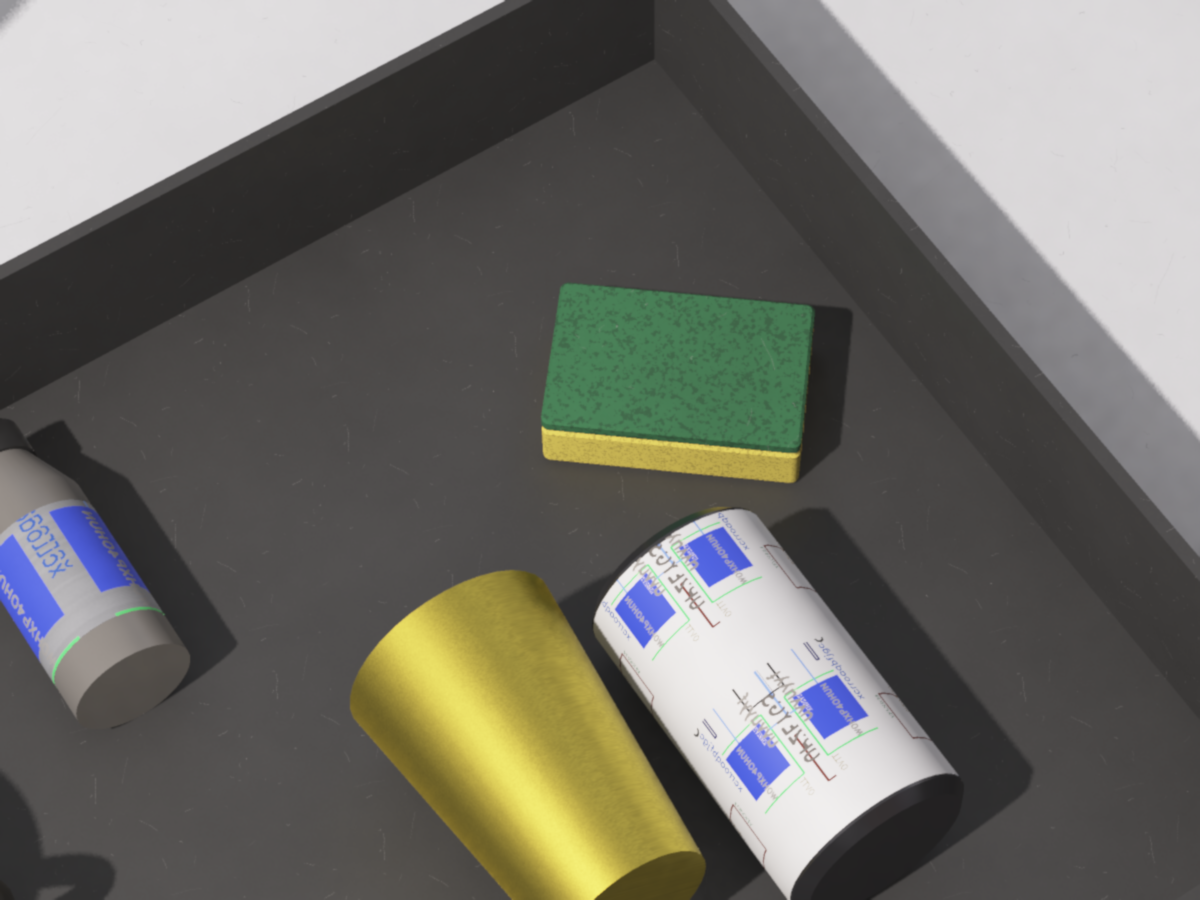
How far is the can at pixel [776, 707] from where the picture was taken in mm?
~1030 mm.
I'd like the distance from the camera to the cup at pixel [523, 747]. I need it in mm.
~1016 mm.
The sponge at pixel [678, 382] — depth in mm?
~1134 mm.
Report the depth value at the spot at pixel [16, 733]. I need it in mm.
~1101 mm.
camera to the spot at pixel [505, 854] distance pls
I need it in mm.
~1016 mm.
does the spot at pixel [285, 661] sit further than 900 mm away from the lens
(Y/N)
Y.
